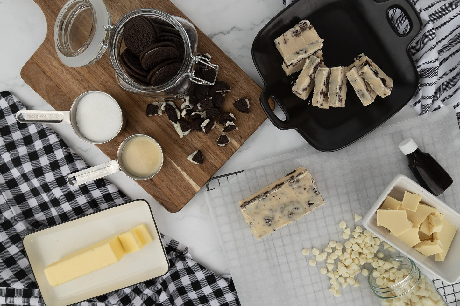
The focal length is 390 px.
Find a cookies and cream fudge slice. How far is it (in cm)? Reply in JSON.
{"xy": [281, 202], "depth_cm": 47.8}
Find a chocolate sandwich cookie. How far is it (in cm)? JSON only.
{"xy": [139, 35], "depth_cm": 39.4}
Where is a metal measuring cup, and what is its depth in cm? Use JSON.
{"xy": [66, 117], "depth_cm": 45.6}
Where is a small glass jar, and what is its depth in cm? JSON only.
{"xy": [407, 286], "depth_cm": 46.1}
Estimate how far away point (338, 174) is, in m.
0.499
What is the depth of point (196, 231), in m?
0.522
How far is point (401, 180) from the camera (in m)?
0.446
